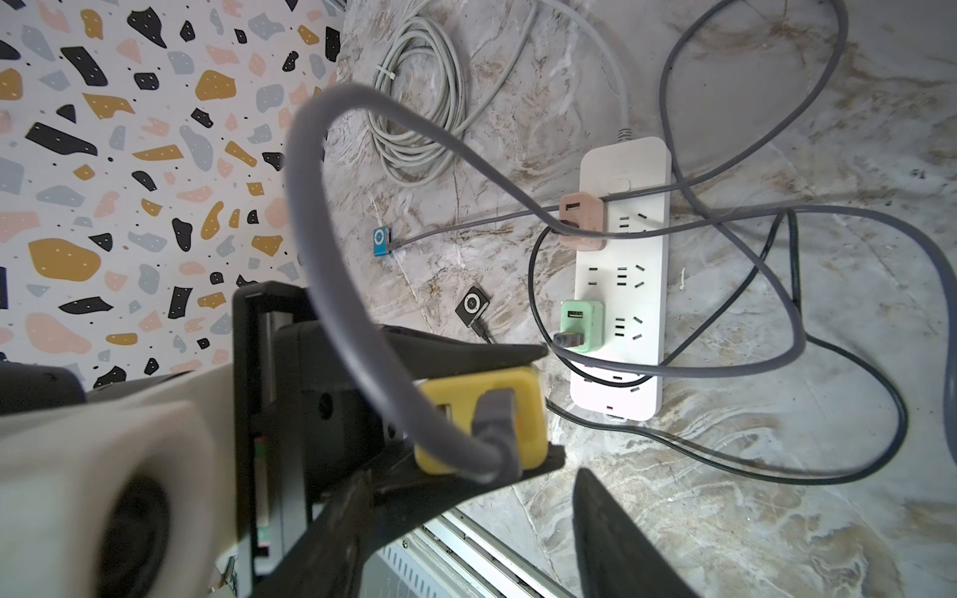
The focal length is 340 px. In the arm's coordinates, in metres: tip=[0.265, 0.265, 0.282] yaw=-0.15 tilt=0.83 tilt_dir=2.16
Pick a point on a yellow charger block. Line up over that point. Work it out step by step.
Yellow charger block: at (532, 414)
Where the gripper would land: (475, 486)
Error right in the image ~ 0.014 m
Error up in the image ~ 0.019 m
Image right, in the arm's axes = (cos(yaw), sin(yaw)) = (cos(-0.15), sin(-0.15)) = (0.989, -0.149)
Image up, in the arm's axes = (-sin(yaw), cos(yaw)) = (0.149, 0.989)
Move = error right * image right + error up * image up = 0.014 * (0.989, -0.149) + 0.019 * (0.149, 0.989) = (0.017, 0.017) m
New position = tip + move = (0.265, 0.265) + (0.017, 0.017) = (0.282, 0.282) m
Distance to move = sqrt(0.017**2 + 0.017**2) = 0.024 m
Lined up before moving (within 0.02 m)? 0.024 >= 0.02, so no
